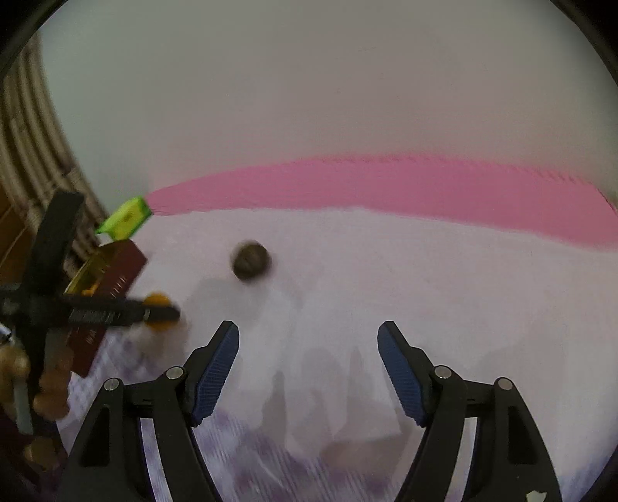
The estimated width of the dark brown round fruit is 4 cm.
